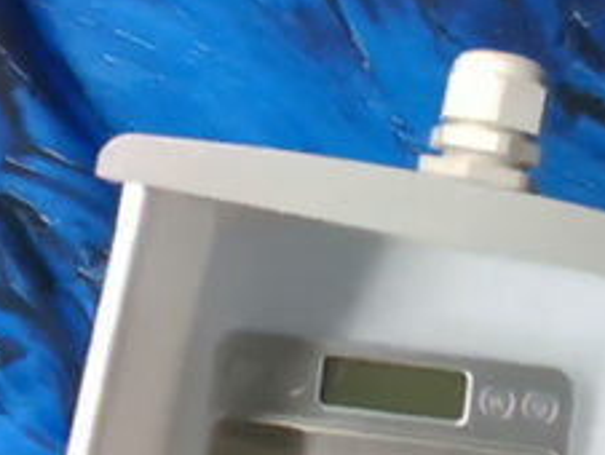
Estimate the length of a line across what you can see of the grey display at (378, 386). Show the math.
Physical size ~ 4.1 cm
Opposite edges: (323, 380), (464, 397)
Apparent size = sqrt((464 - 323)**2 + (397 - 380)**2) = 142 px
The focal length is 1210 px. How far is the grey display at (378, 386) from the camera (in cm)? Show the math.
Depth = focal length * physical size / apparent size = 1210 * 4.1 / 142 = 34.9 cm
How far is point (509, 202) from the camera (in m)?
0.276
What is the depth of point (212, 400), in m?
0.347
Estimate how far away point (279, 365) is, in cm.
34.8
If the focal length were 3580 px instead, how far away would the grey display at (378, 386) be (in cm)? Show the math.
Depth = focal length * physical size / apparent size = 3580 * 4.1 / 142 = 103.4 cm
